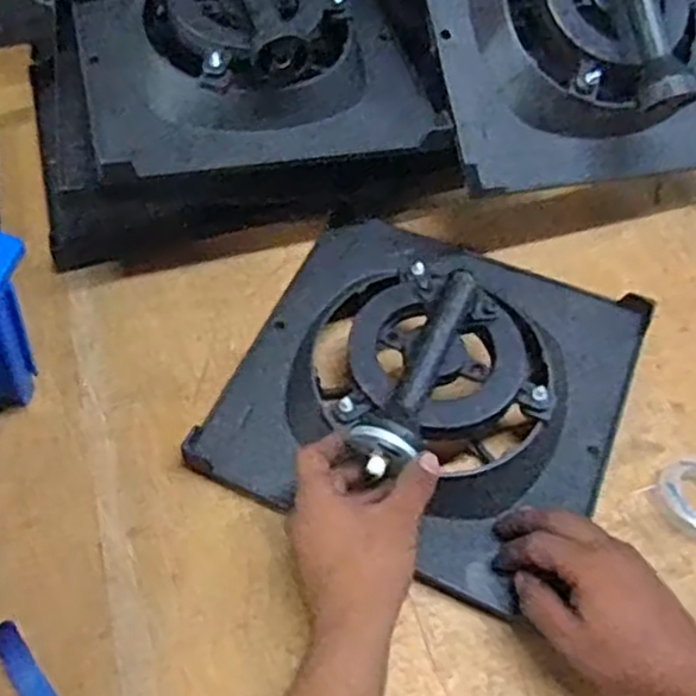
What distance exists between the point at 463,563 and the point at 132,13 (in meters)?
0.531

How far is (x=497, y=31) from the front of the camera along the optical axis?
67.8 cm

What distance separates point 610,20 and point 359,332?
1.089 ft

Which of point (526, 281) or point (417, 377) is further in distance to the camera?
point (526, 281)

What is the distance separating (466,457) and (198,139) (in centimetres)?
34.0

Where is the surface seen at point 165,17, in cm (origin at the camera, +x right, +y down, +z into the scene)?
(-15.9, -28.9, 65.9)

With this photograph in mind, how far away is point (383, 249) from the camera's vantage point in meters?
0.749

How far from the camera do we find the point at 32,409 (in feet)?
2.189

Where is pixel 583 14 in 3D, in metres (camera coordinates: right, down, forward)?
(0.195, -0.281, 0.671)

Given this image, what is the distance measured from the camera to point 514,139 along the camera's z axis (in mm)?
691

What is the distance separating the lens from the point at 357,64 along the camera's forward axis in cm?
70.4

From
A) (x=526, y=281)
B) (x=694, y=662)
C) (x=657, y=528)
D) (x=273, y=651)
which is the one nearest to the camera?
(x=694, y=662)

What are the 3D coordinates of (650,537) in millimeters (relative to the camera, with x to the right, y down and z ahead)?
(222, 138, 638)

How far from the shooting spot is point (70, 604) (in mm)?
579

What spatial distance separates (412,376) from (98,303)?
0.319 m

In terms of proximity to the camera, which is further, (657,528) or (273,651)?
(657,528)

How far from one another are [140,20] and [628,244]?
0.496m

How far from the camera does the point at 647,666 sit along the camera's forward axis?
497 mm

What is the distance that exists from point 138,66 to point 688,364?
1.735 ft

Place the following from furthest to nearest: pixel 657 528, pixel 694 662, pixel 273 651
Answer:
pixel 657 528, pixel 273 651, pixel 694 662

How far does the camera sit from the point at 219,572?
0.604 m

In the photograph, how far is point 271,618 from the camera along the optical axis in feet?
1.942

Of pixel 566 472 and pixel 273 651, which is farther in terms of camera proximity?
pixel 566 472
